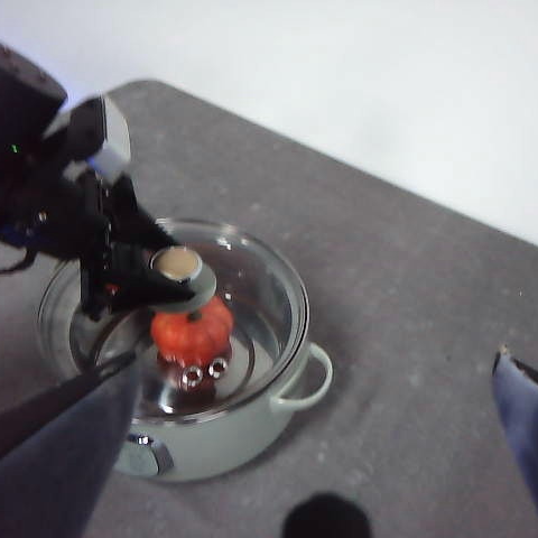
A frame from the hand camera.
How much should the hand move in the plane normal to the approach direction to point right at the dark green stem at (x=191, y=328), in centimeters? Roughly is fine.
13 left, 17 down
